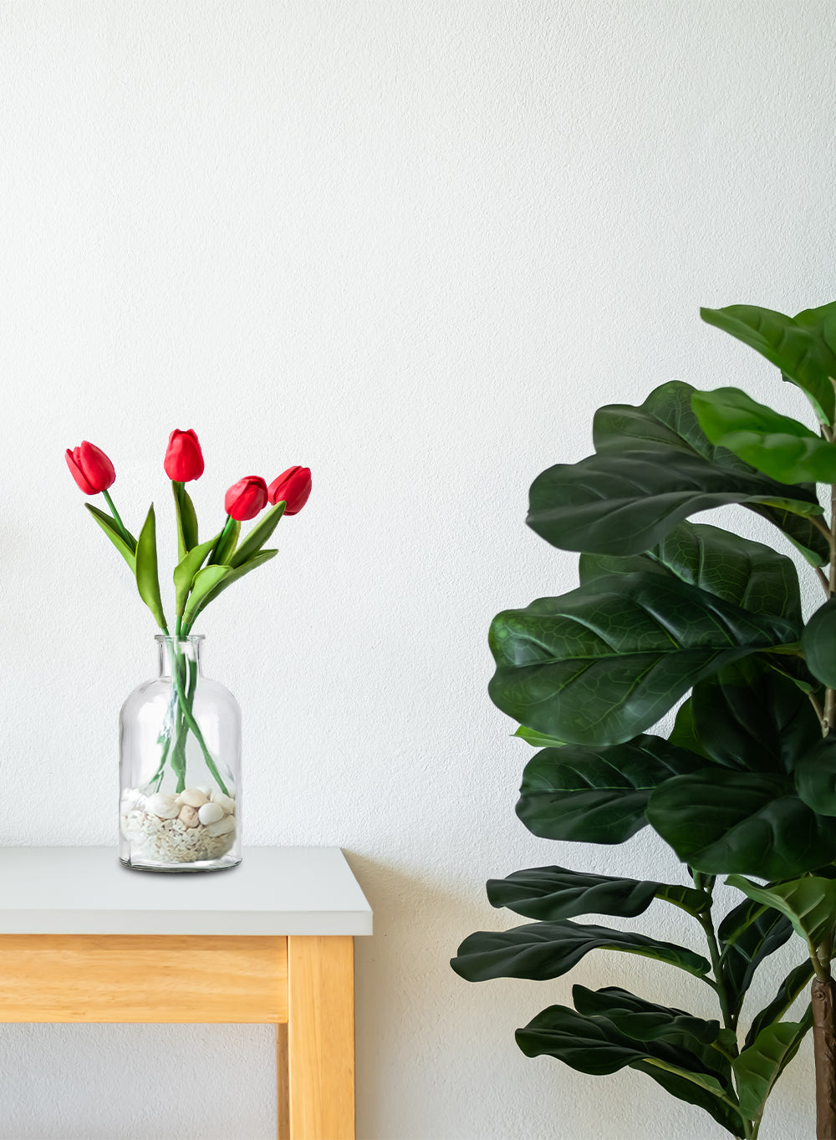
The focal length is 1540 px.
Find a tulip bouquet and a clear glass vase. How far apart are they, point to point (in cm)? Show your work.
Tulip bouquet: at (190, 597), depth ≈ 121.2 cm
Clear glass vase: at (180, 769), depth ≈ 118.6 cm
Gap across the image ≈ 13.2 cm
Depth gap = 121.2 - 118.6 = 2.6 cm
Total distance = √(gap across the image² + depth gap²) = √(13.2² + 2.6²) = 13.5 cm
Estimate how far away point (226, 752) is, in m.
1.207
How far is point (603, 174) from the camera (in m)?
1.382
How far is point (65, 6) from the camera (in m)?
1.371
